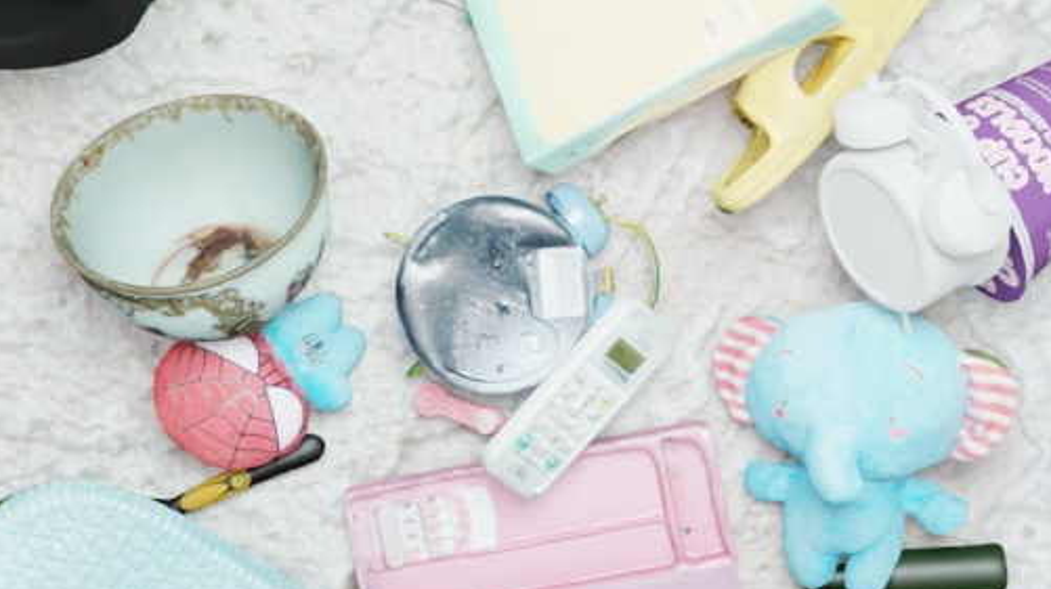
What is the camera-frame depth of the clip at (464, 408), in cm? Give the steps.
Opposite edges: (415, 393), (500, 427)
True size across the line of sight: about 5.6 cm
Apparent size = sqrt((500 - 415)^2 + (427 - 393)^2) = 92 px
Focal length: about 1920 px
Distance from the camera = focal length * true size / apparent size = 1920 * 5.6 / 92 = 116.9 cm
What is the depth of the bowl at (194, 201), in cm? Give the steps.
Opposite edges: (51, 217), (328, 217)
True size across the line of sight: about 16.1 cm
Apparent size = 328 - 51 = 277 px
Distance from the camera = focal length * true size / apparent size = 1920 * 16.1 / 277 = 111.6 cm
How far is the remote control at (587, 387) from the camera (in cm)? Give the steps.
Opposite edges: (655, 312), (502, 484)
True size across the line of sight: about 13.5 cm
Apparent size = sqrt((655 - 502)^2 + (484 - 312)^2) = 230 px
Distance from the camera = focal length * true size / apparent size = 1920 * 13.5 / 230 = 112.7 cm
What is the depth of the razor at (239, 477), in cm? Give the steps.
Opposite edges: (170, 508), (324, 441)
True size across the line of sight: about 10.4 cm
Apparent size = sqrt((324 - 170)^2 + (508 - 441)^2) = 168 px
Distance from the camera = focal length * true size / apparent size = 1920 * 10.4 / 168 = 118.9 cm
